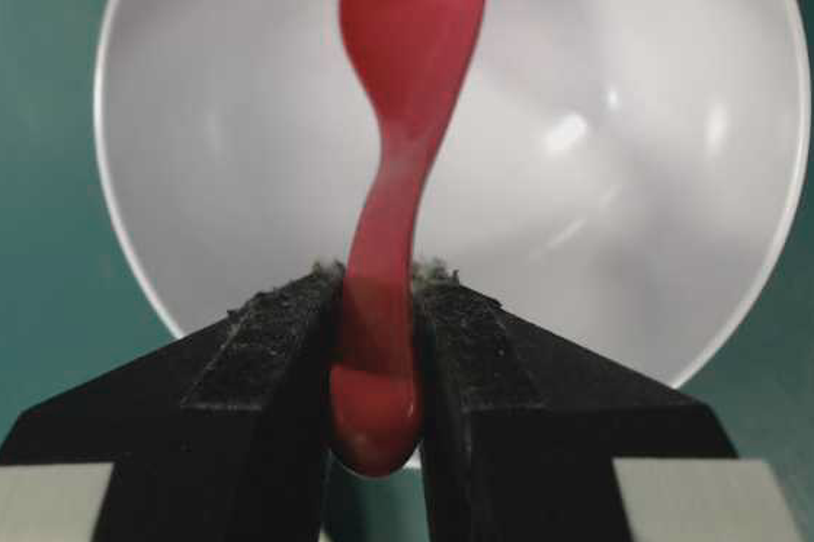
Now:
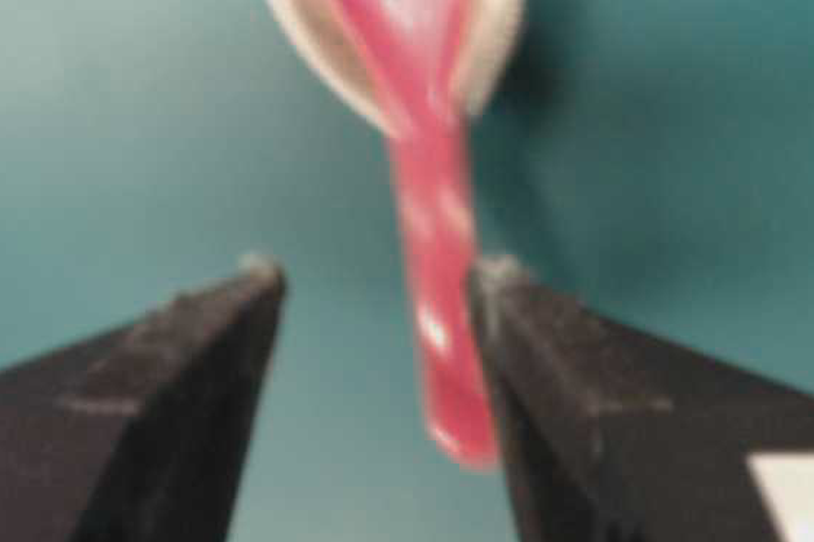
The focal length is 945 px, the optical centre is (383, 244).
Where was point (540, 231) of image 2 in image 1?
out of view
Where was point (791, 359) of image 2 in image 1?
out of view
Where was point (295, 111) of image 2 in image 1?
out of view
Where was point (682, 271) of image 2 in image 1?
out of view
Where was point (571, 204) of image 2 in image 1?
out of view
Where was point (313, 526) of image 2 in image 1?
out of view
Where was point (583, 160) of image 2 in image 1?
out of view
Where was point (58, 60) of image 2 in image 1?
out of view
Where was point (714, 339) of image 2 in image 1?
out of view
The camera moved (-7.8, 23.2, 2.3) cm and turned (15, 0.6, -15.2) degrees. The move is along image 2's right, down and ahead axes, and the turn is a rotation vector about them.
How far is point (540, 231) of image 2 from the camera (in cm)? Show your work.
Match in image 1: out of view, so can't triangulate
Depth ≈ 23.4 cm
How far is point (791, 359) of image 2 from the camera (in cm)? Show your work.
Match in image 1: out of view, so can't triangulate
Depth ≈ 22.0 cm
